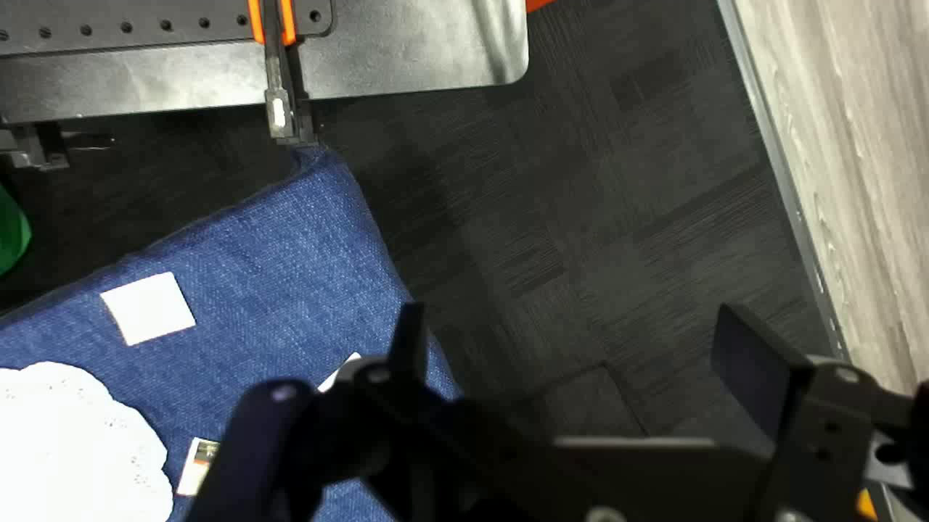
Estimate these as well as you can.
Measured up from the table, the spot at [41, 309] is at 0.0 centimetres.
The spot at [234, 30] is 5.5 centimetres above the table.
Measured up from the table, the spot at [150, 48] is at 4.2 centimetres.
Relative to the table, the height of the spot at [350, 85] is 5.2 centimetres.
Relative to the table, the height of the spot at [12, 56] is 3.7 centimetres.
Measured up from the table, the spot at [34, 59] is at 4.1 centimetres.
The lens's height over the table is 55.2 centimetres.
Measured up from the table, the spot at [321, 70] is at 5.0 centimetres.
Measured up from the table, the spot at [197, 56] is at 4.4 centimetres.
